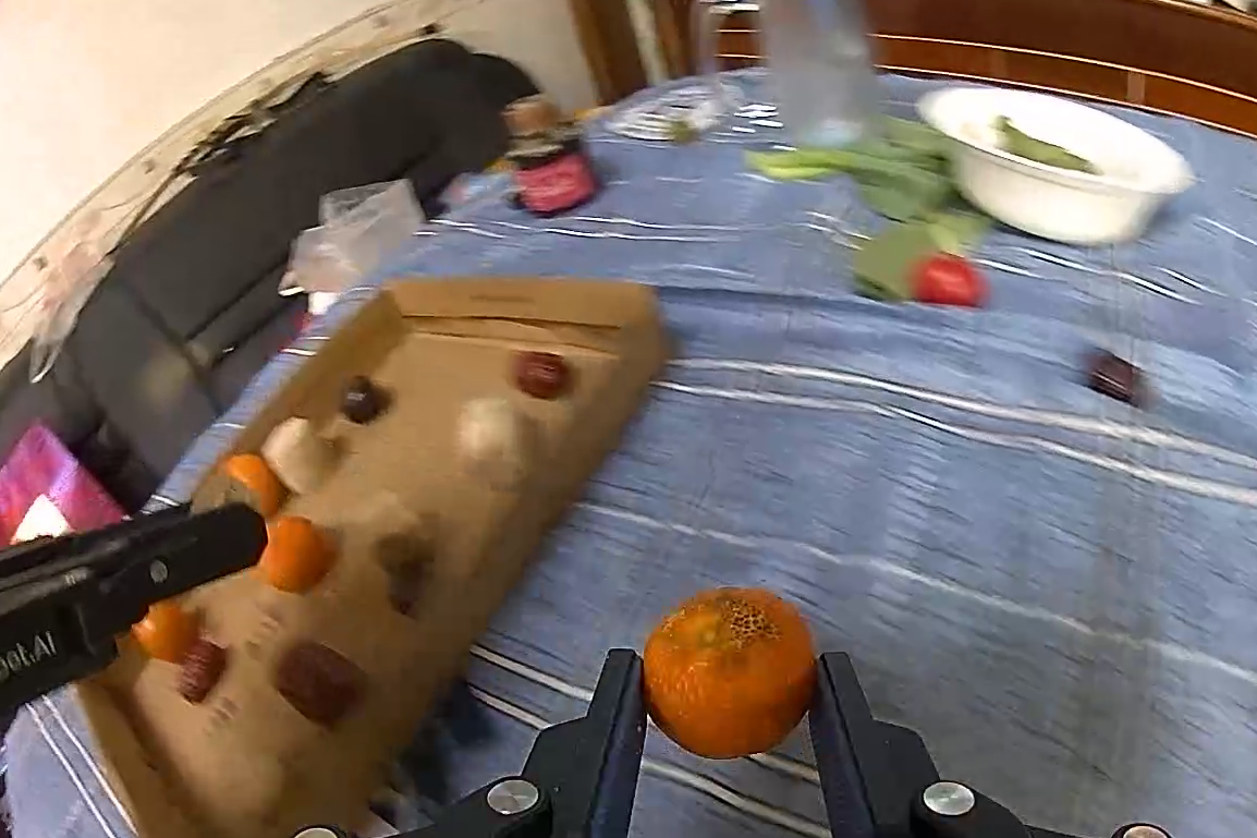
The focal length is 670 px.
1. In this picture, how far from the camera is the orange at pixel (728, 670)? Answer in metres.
Estimated at 0.108m.
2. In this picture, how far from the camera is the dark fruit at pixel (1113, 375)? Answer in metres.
Estimated at 0.231m.
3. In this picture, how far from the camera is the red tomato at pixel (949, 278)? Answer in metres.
Estimated at 0.274m.
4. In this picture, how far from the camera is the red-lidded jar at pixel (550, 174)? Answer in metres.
Estimated at 0.432m.
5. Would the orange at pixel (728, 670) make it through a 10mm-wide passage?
No
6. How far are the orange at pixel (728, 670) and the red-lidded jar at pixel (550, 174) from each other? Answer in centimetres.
Estimated: 43.3cm.
